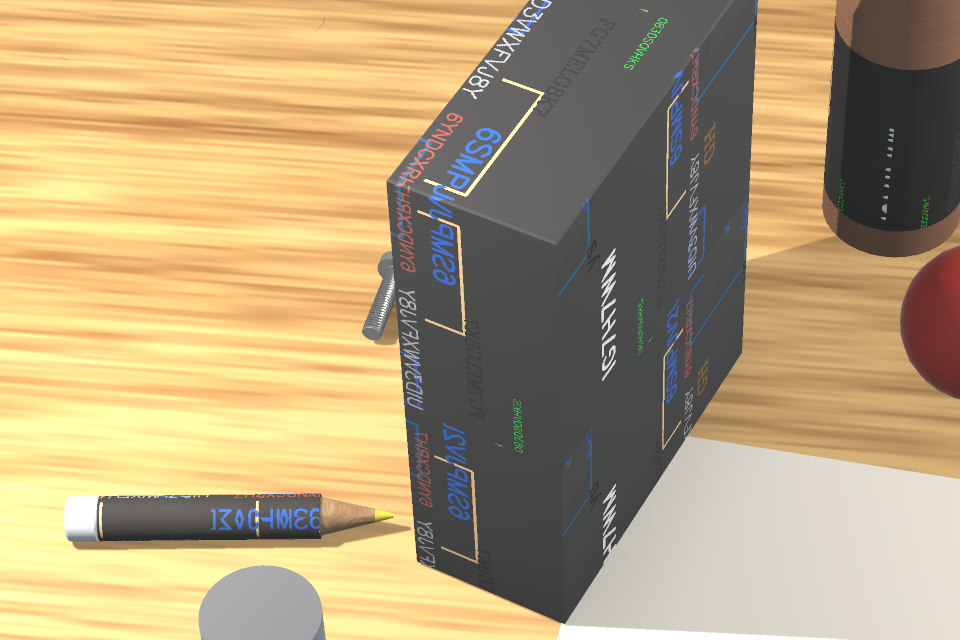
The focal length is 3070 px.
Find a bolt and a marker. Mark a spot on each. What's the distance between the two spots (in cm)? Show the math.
Bolt: pixel (381, 300), depth ≈ 120.2 cm
Marker: pixel (211, 517), depth ≈ 112.7 cm
Gap in the image plane ≈ 10.0 cm
Depth gap = 120.2 - 112.7 = 7.5 cm
Total distance = √(gap in the image plane² + depth gap²) = √(10.0² + 7.5²) = 12.5 cm
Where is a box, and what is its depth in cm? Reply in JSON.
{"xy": [570, 282], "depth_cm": 98.2}
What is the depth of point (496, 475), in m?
1.062
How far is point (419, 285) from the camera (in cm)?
100.9
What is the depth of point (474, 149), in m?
0.986
